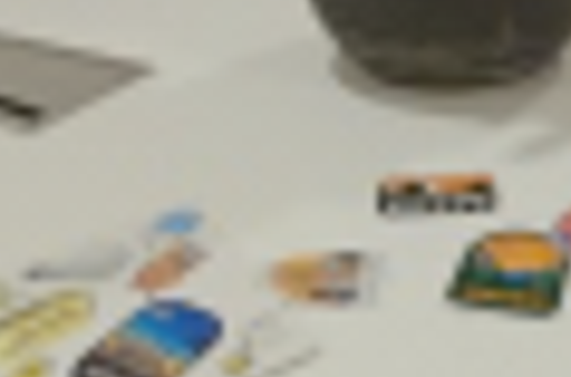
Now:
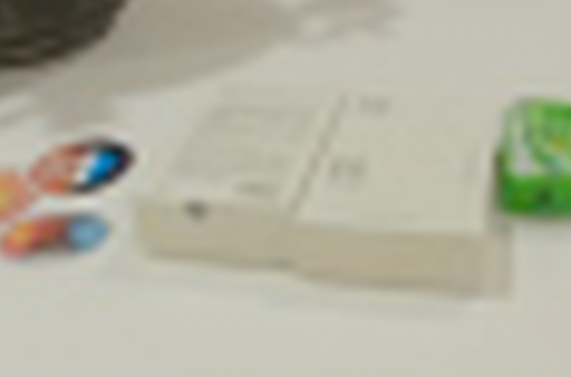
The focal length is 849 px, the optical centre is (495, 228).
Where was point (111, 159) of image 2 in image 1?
out of view
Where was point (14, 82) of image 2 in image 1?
[502, 103]
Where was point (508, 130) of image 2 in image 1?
out of view
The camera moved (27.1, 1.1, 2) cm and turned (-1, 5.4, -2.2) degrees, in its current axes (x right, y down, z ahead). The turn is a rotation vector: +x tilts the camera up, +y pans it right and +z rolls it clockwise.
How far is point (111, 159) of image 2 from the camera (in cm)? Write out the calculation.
Match in image 1: out of view, so can't triangulate
Estimated depth ≈ 40.6 cm
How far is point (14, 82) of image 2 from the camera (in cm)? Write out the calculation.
Match in image 1: (502, 103)
Lens distortion: too large to triangulate
Estimated depth ≈ 48.2 cm
